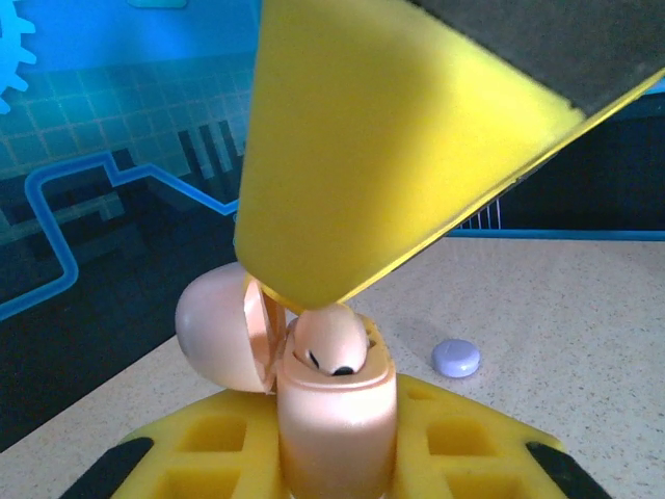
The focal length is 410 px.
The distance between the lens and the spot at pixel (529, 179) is 69.3 cm.
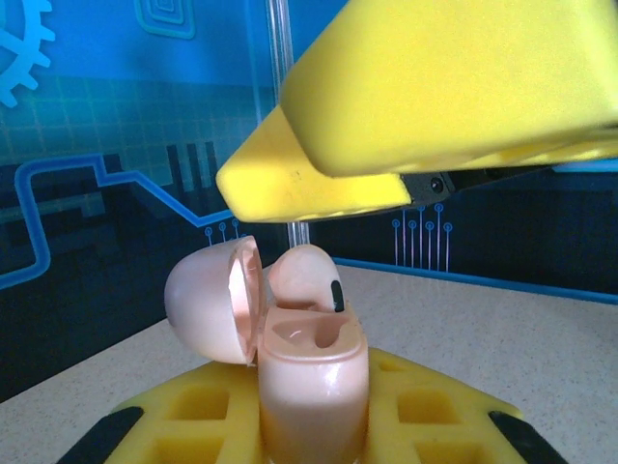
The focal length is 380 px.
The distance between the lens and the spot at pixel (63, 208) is 52.4 cm.
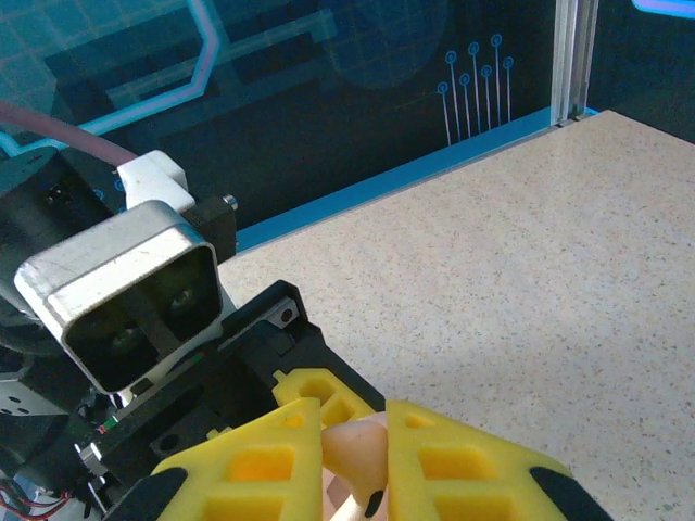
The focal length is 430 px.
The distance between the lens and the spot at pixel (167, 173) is 13.6 cm.
